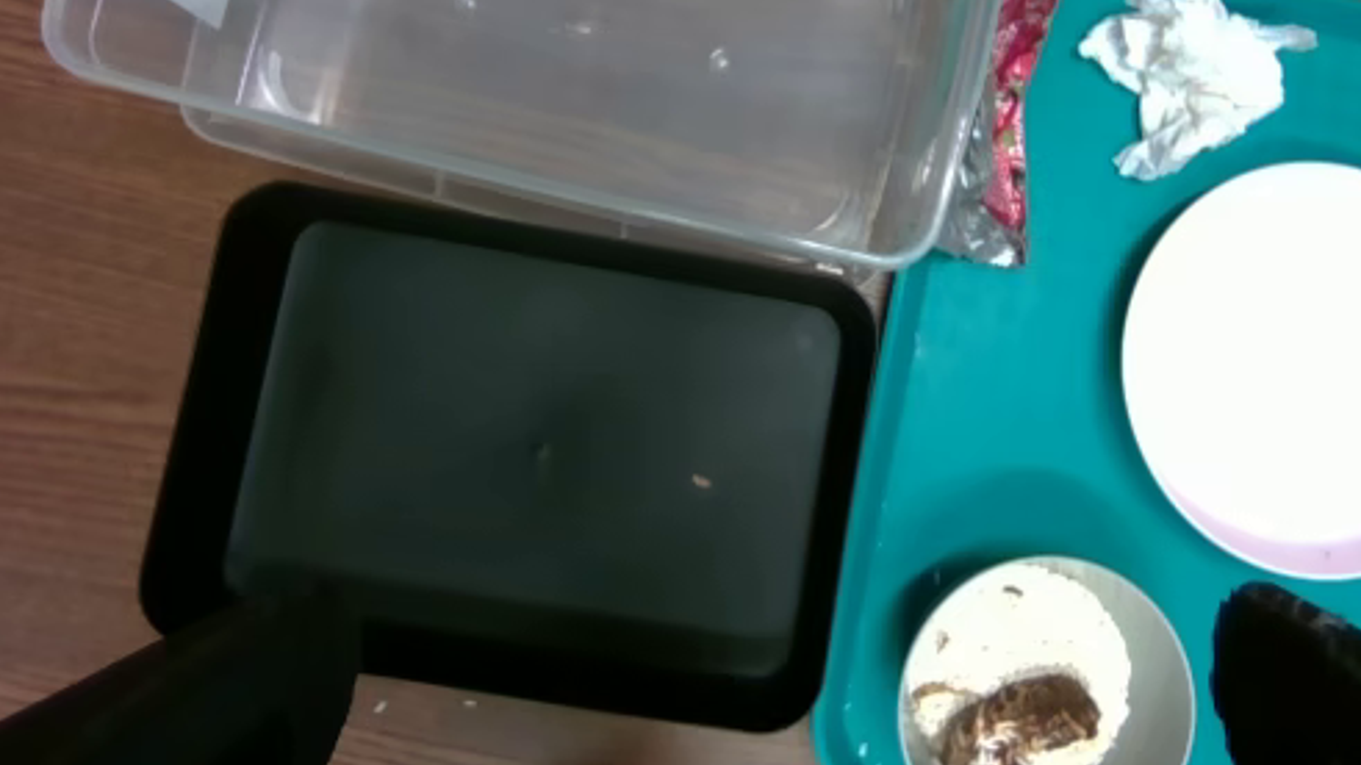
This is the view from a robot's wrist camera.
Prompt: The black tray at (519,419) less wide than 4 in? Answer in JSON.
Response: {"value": false}

